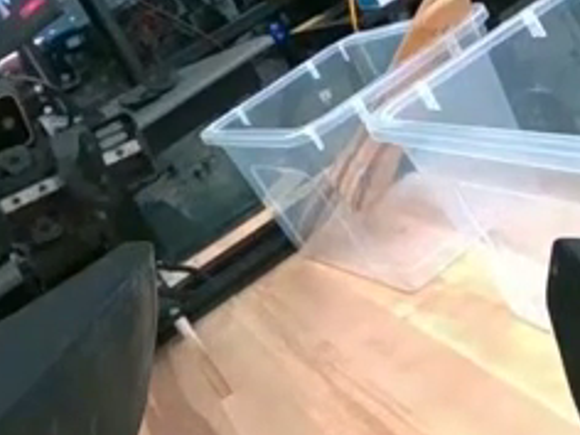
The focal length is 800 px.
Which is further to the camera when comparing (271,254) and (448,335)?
(271,254)

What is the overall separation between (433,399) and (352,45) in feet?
1.357

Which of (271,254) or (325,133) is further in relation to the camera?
(271,254)

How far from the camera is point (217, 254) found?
35.13 inches

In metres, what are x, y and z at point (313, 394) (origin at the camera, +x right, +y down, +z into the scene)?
(0.016, 0.116, 0.547)

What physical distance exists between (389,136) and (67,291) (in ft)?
1.189

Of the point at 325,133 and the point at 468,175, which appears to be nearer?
the point at 468,175

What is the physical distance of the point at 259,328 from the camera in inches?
27.16

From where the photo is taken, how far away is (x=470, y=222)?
46.8 cm

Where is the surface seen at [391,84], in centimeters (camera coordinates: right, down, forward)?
(7.1, -9.3, 55.1)

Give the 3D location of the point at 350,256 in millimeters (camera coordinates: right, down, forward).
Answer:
(51, 31, 677)

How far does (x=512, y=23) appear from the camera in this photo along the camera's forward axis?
0.494 metres

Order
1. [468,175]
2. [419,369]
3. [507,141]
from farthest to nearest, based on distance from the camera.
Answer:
[419,369], [468,175], [507,141]

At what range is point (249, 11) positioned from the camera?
390.8 cm

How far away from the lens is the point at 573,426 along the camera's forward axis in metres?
0.395

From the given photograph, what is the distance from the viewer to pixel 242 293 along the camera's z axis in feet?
2.562

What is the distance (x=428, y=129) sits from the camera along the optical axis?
40.1 cm

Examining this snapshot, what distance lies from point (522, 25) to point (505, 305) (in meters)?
0.178

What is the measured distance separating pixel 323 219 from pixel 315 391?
0.158m

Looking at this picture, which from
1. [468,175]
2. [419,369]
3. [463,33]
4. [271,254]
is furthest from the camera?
[271,254]

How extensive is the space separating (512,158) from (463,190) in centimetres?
10.5

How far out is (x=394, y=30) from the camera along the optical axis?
72.0cm

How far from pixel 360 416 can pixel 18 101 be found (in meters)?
0.330
